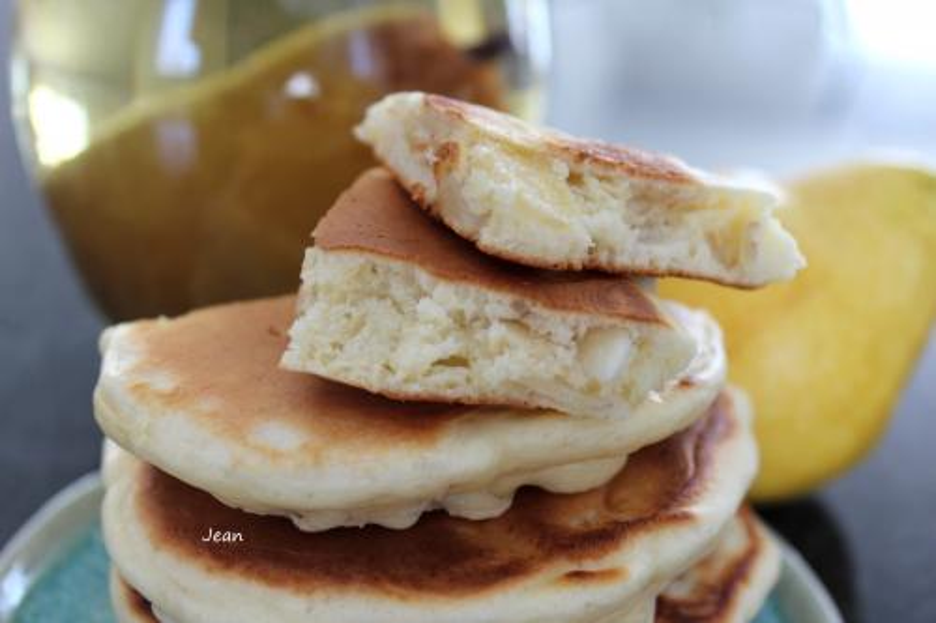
[request] Kindly provide the distance between the pancake at 352,433 and the spot at 491,165. Roughly is fine. Tell me briefly.
[reply] About 5 cm, straight-line.
[request] the depth at the pancake at 352,433? Roughly is fine. Tell me briefly.
[reply] Roughly 28 cm from the viewpoint.
[request] From this vantage point, how far off is the spot at 528,333? Roughly is fine. Tell me briefly.
[reply] About 27 cm from the camera.
